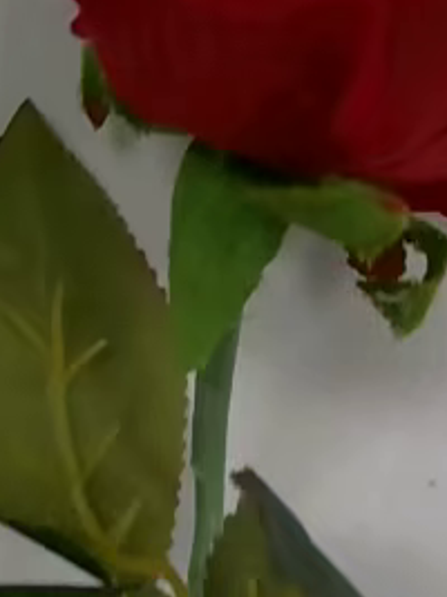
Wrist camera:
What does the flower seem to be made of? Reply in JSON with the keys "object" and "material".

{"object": "flower", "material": "fabric and plastic"}

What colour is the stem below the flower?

Green

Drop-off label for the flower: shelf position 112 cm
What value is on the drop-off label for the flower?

The drop-off label for the flower gives 112 cm.

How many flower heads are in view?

There is one flower head in view.

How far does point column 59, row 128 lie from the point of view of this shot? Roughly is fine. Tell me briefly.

0.14 m.

